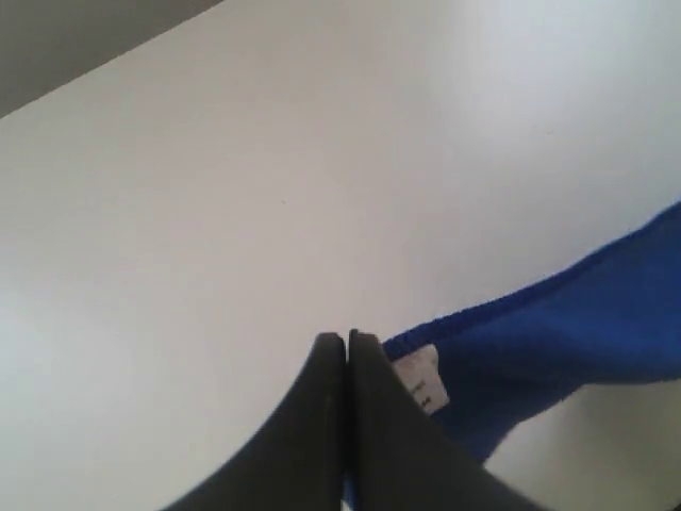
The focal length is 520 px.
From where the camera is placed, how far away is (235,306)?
51.0cm

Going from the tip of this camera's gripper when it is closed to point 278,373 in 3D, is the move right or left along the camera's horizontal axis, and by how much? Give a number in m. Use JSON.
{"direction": "left", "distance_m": 0.056}

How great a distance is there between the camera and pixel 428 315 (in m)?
0.475

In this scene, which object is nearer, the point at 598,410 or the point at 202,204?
the point at 598,410

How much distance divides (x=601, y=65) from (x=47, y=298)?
643 mm

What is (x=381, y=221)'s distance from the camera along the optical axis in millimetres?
530

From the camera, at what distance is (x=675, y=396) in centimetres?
41.4

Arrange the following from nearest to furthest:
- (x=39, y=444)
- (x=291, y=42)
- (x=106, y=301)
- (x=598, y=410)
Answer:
(x=598, y=410)
(x=39, y=444)
(x=106, y=301)
(x=291, y=42)

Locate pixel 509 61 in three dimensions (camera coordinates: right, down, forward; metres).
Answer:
(0.196, -0.196, 0.606)

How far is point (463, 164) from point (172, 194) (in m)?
0.319

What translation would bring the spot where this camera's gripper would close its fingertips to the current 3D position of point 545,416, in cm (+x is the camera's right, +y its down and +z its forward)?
(16.3, 11.5, 30.1)

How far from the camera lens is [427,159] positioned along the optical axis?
1.830 ft

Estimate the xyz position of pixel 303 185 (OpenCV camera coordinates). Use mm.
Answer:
(-38, -50, 566)

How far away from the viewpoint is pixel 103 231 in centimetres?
57.7

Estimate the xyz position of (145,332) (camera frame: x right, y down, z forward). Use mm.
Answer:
(-188, 98, 511)

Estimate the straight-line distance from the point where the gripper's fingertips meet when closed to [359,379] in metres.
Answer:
0.027

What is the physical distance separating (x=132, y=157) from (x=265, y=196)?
0.588 ft

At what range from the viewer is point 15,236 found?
591 millimetres

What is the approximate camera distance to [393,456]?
0.071 meters

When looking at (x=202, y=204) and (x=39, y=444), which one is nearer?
(x=39, y=444)

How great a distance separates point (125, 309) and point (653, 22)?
0.656 metres

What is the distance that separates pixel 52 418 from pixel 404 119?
1.506ft

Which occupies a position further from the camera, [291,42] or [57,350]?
[291,42]

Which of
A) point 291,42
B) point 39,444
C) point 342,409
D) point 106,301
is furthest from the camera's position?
point 291,42

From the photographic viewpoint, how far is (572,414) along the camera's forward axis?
0.419m

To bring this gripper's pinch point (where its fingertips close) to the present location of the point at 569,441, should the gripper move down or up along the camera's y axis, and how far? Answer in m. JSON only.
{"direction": "down", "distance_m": 0.130}

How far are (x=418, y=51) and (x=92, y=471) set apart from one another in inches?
21.76
